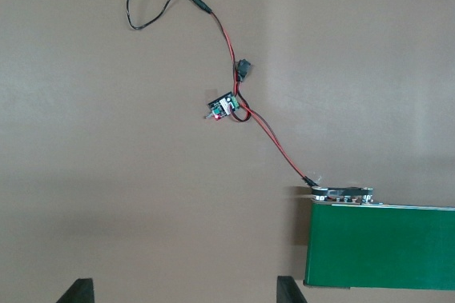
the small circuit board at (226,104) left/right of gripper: right
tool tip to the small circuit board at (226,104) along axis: 16 inches
